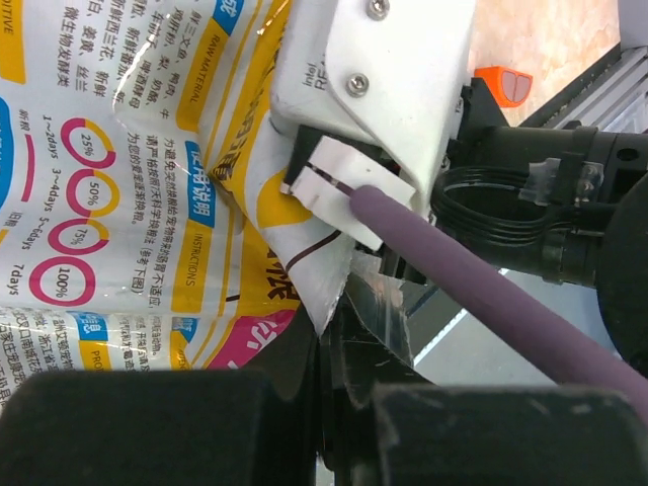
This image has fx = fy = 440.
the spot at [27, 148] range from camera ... 18.8 cm
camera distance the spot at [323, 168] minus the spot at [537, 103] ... -44.5 cm
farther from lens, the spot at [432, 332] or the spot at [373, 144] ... The spot at [432, 332]
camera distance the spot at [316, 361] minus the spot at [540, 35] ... -43.6 cm
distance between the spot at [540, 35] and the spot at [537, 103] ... 8.0 cm
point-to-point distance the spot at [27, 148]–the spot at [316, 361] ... 17.1 cm
